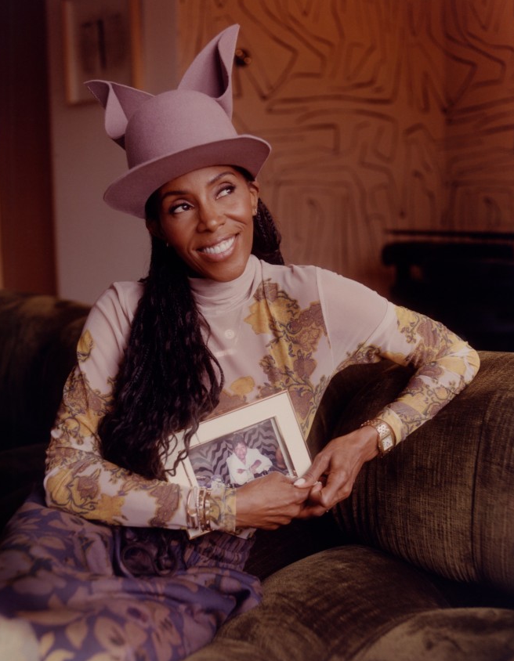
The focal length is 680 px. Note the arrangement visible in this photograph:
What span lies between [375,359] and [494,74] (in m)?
2.85

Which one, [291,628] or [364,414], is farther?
[364,414]

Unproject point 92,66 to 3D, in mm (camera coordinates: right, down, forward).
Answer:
(-745, -1196, 3059)

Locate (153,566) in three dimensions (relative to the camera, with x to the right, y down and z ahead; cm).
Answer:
(-18, 41, 117)

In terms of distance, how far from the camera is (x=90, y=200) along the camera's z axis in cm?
322

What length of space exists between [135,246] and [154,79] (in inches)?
27.6

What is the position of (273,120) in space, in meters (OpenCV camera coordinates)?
(0.07, -0.97, 3.10)

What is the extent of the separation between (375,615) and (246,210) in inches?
28.2

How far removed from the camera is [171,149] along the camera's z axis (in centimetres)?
111

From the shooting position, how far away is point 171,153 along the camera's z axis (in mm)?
1070

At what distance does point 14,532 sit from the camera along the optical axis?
1.13 metres

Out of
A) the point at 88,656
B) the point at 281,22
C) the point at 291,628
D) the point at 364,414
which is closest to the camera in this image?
the point at 88,656

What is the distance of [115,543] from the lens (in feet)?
3.87

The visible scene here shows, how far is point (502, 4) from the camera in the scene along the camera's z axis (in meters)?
3.44

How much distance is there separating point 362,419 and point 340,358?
0.14 metres

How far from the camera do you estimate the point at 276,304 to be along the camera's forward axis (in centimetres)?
128

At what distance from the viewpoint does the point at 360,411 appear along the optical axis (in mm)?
1365

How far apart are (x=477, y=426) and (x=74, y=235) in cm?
259

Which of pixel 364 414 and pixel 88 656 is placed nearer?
pixel 88 656

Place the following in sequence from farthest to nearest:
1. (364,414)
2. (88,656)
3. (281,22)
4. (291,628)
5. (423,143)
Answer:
(423,143)
(281,22)
(364,414)
(291,628)
(88,656)

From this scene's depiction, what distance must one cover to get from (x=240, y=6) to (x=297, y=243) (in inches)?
44.1

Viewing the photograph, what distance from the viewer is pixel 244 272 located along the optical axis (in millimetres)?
1262
